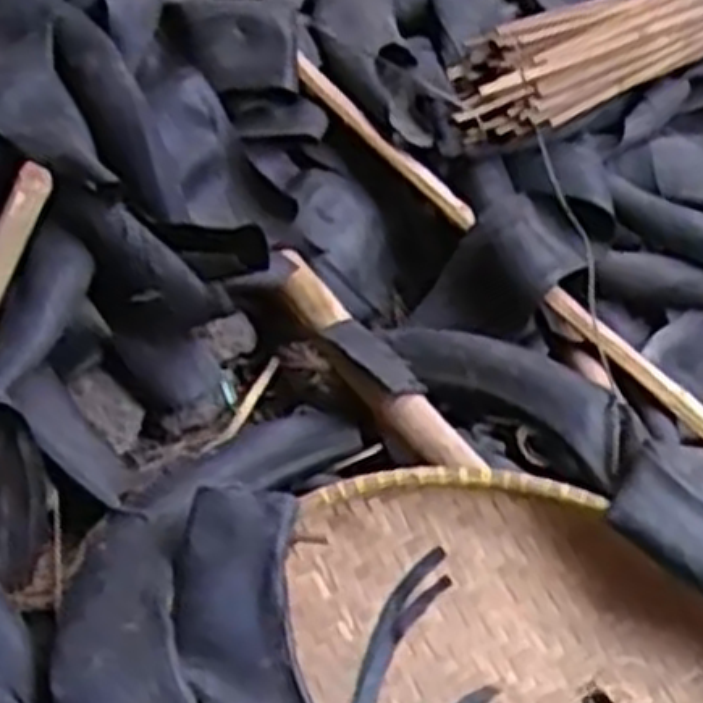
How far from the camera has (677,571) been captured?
0.933 meters

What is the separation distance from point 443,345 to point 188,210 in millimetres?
289

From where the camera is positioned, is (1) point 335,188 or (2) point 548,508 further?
(1) point 335,188

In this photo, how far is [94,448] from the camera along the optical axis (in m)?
1.055

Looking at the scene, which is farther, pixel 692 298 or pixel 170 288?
pixel 692 298

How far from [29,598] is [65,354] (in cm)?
21.7

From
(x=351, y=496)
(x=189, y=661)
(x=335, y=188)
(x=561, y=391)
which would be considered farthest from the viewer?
(x=335, y=188)

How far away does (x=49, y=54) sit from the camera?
1.176 m

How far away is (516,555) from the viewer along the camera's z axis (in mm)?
999

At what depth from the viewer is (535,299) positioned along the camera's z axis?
1.177 metres

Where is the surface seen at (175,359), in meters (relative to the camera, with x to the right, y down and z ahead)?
(-0.157, 0.007, 1.109)

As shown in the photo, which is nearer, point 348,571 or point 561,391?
point 348,571

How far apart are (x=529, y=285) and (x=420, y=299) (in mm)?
125

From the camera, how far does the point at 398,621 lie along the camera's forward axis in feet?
3.197

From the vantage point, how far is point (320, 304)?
1.175 metres

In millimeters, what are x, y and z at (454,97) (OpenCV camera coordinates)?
(108, -266, 1258)

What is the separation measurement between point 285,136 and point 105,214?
9.82 inches

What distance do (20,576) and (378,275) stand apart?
457 mm

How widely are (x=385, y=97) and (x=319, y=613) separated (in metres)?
0.562

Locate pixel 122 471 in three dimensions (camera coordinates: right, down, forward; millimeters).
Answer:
(-195, 102, 1061)

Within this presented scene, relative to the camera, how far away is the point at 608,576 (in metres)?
0.984

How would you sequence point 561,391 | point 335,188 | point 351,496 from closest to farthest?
1. point 351,496
2. point 561,391
3. point 335,188

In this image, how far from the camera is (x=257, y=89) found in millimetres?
1240
